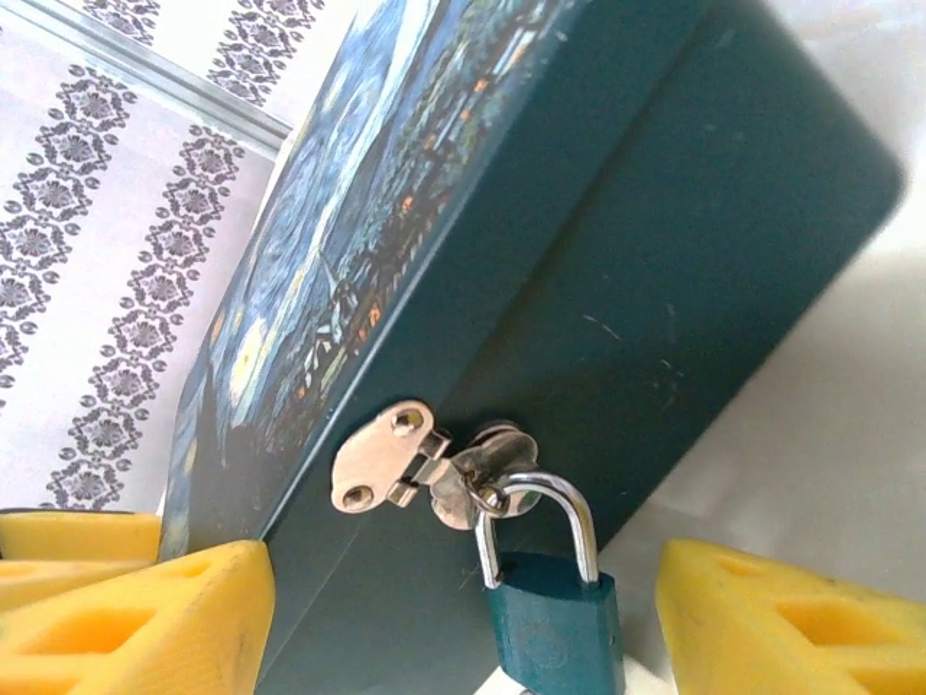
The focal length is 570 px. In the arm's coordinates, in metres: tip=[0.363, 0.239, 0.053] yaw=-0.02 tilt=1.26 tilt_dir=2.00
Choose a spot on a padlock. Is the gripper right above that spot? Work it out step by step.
Padlock: pixel (553, 637)
Where the gripper would land: (540, 581)
Gap right in the image ≈ -0.001 m
Gap up in the image ≈ -0.009 m
Image right, in the arm's axes = (cos(yaw), sin(yaw)) = (cos(-0.02), sin(-0.02)) = (1.000, -0.020)
Image up, in the arm's axes = (-sin(yaw), cos(yaw)) = (0.020, 1.000)
Move = gap right × image right + gap up × image up = -0.001 × (1.000, -0.020) + (-0.009) × (0.020, 1.000) = (-0.001, -0.009) m
Goal = tip + move = (0.363, 0.239) + (-0.001, -0.009) = (0.362, 0.230) m
Distance to move = √((-0.001)² + (-0.009)²) = 0.009 m
Lined up (within 0.02 m)? 0.009 < 0.02, so yes
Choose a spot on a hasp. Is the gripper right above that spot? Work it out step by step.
Hasp: pixel (379, 461)
Where the gripper would land: (540, 581)
Gap right in the image ≈ 0.003 m
Gap up in the image ≈ 0.014 m
Image right, in the arm's axes = (cos(yaw), sin(yaw)) = (cos(-0.02), sin(-0.02)) = (1.000, -0.020)
Image up, in the arm's axes = (-sin(yaw), cos(yaw)) = (0.020, 1.000)
Move = gap right × image right + gap up × image up = 0.003 × (1.000, -0.020) + 0.014 × (0.020, 1.000) = (0.003, 0.014) m
Goal = tip + move = (0.363, 0.239) + (0.003, 0.014) = (0.366, 0.253) m
Distance to move = √(0.003² + 0.014²) = 0.014 m
Lined up (within 0.02 m)? 0.014 < 0.02, so yes
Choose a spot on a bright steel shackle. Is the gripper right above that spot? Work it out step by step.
Bright steel shackle: pixel (578, 510)
Where the gripper would land: (540, 581)
Gap right in the image ≈ 0.014 m
Gap up in the image ≈ 0.008 m
Image right, in the arm's axes = (cos(yaw), sin(yaw)) = (cos(-0.02), sin(-0.02)) = (1.000, -0.020)
Image up, in the arm's axes = (-sin(yaw), cos(yaw)) = (0.020, 1.000)
Move = gap right × image right + gap up × image up = 0.014 × (1.000, -0.020) + 0.008 × (0.020, 1.000) = (0.014, 0.008) m
Goal = tip + move = (0.363, 0.239) + (0.014, 0.008) = (0.377, 0.247) m
Distance to move = √(0.014² + 0.008²) = 0.016 m
Lined up (within 0.02 m)? 0.016 < 0.02, so yes
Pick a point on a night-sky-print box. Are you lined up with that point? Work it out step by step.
Night-sky-print box: pixel (680, 246)
Where the gripper would land: (540, 581)
Gap right in the image ≈ 0.046 m
Gap up in the image ≈ 0.041 m
Image right, in the arm's axes = (cos(yaw), sin(yaw)) = (cos(-0.02), sin(-0.02)) = (1.000, -0.020)
Image up, in the arm's axes = (-sin(yaw), cos(yaw)) = (0.020, 1.000)
Move = gap right × image right + gap up × image up = 0.046 × (1.000, -0.020) + 0.041 × (0.020, 1.000) = (0.047, 0.040) m
Goal = tip + move = (0.363, 0.239) + (0.047, 0.040) = (0.410, 0.279) m
Distance to move = √(0.047² + 0.040²) = 0.062 m
Lined up (within 0.02 m)? 0.062 ≥ 0.02, so no
